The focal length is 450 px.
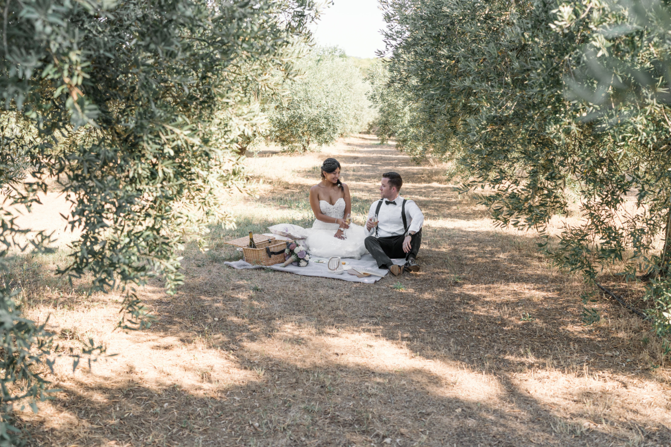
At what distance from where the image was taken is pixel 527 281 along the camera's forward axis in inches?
322

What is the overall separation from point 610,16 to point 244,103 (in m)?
3.18

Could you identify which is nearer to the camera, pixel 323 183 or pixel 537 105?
pixel 537 105

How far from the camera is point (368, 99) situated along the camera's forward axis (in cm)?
2489

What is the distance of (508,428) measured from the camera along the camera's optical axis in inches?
166

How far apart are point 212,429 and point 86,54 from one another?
3.27m

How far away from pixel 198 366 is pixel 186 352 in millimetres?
426

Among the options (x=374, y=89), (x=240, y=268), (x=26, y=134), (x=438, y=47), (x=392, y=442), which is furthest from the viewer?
(x=374, y=89)

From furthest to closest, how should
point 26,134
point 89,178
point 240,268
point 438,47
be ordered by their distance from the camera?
point 240,268 > point 438,47 > point 26,134 > point 89,178

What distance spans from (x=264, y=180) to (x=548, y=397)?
679 inches

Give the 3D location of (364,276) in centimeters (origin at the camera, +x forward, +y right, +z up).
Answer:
(832, 54, -96)

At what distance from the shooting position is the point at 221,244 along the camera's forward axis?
10.1m

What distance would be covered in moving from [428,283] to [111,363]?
5224 mm

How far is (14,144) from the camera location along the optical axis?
4.35 meters

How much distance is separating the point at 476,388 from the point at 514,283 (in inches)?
147

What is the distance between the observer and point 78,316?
6.26 m

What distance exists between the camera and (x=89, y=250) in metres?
3.31

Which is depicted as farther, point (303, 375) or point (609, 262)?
point (609, 262)

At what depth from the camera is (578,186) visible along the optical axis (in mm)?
10758

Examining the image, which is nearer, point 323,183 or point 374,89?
point 323,183

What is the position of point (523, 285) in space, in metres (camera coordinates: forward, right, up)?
(8.02, 3.31, -1.09)

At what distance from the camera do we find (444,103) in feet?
21.8

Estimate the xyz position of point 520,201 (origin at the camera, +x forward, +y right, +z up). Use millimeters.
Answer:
(5398, 2200, 263)
